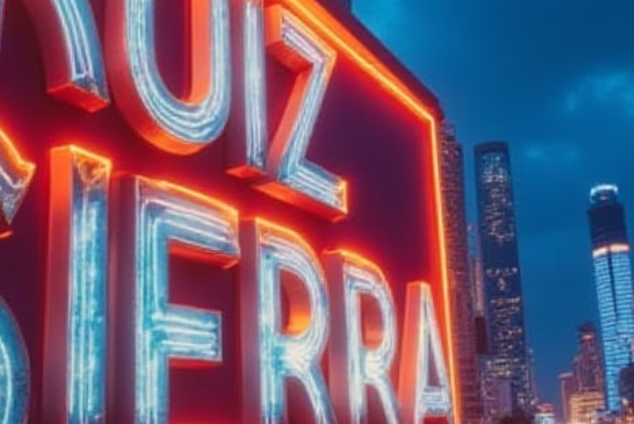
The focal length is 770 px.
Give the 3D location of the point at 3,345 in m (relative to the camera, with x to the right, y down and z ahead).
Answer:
(-2.15, 0.91, 5.48)

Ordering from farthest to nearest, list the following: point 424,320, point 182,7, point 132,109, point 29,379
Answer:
point 424,320 → point 182,7 → point 132,109 → point 29,379

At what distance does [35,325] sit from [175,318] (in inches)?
53.7

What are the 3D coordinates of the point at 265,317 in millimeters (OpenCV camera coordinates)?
(-556, 1150, 8614)

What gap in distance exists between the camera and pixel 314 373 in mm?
9231

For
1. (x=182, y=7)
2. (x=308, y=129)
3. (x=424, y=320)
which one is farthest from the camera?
(x=424, y=320)

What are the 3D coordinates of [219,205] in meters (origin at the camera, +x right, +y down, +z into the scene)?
(-1.01, -0.07, 8.11)

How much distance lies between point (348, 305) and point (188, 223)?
141 inches

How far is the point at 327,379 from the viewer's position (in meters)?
10.0

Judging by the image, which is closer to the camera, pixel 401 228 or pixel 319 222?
pixel 319 222

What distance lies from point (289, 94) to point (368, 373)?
13.1 ft

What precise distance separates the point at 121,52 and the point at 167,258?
195cm

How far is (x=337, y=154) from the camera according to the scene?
38.1 feet

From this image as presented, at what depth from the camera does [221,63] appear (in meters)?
8.57

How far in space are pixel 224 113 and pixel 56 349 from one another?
3.36 meters

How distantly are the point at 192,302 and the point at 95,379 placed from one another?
1827 millimetres

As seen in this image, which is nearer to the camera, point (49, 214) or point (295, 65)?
point (49, 214)

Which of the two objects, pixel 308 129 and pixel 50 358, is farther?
pixel 308 129

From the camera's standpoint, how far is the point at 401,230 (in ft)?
43.3

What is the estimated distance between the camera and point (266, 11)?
9878 mm

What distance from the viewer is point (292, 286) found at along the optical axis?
9.41 m

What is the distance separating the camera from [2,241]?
19.5 ft

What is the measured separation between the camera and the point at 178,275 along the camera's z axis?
311 inches
